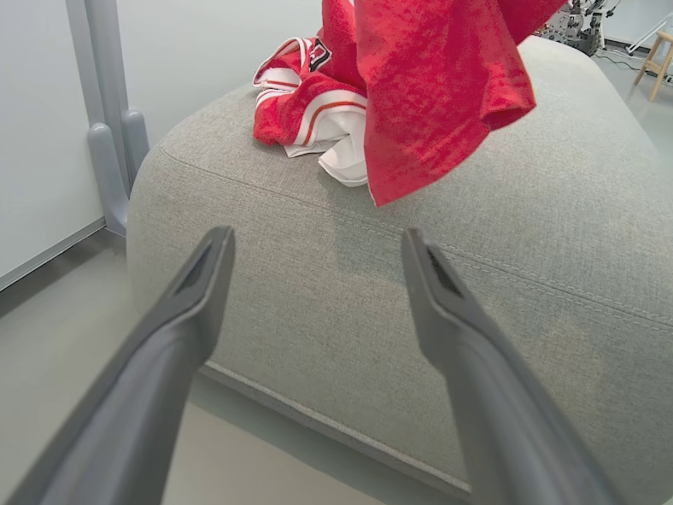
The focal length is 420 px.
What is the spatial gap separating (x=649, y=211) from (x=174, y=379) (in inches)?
16.01

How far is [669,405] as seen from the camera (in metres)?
0.30

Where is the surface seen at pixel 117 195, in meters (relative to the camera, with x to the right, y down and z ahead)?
(-0.363, -0.094, 0.655)

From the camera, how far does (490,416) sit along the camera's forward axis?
0.223 ft

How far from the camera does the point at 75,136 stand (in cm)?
55.9

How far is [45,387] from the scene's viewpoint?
506 millimetres

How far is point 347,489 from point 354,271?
0.971 feet

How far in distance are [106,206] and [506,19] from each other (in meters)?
0.65

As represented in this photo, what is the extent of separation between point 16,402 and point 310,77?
51.9 cm

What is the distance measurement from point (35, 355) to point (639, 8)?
156.02 inches

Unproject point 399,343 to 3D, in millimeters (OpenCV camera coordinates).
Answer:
(48, 70, 334)

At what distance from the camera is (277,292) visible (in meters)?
0.35

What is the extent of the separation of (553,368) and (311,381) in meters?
0.20

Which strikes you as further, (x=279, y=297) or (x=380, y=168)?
(x=279, y=297)

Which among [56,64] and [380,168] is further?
[56,64]

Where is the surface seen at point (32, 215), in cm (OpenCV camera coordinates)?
(-42.6, -5.0, 54.3)

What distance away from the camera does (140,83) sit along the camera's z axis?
63.6 cm

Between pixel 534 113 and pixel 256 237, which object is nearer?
pixel 256 237

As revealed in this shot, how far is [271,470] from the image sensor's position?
0.48 m

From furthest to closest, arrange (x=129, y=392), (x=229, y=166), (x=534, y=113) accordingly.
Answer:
(x=534, y=113), (x=229, y=166), (x=129, y=392)

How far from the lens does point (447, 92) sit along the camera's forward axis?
0.22 m

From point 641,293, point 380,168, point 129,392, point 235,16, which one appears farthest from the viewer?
point 235,16

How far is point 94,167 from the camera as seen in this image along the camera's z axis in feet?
2.00
